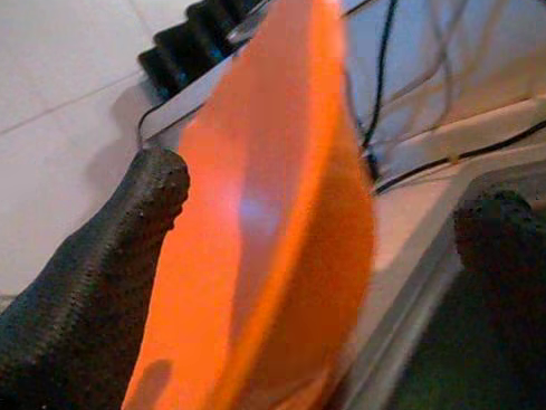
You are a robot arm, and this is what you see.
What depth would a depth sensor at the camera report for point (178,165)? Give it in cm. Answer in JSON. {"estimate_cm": 9.7}
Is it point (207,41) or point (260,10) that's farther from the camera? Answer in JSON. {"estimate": "point (207,41)"}
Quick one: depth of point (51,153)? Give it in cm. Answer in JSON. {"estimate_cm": 82.0}
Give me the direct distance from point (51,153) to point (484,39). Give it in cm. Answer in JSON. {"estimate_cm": 73.4}
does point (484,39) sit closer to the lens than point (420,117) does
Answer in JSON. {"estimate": true}
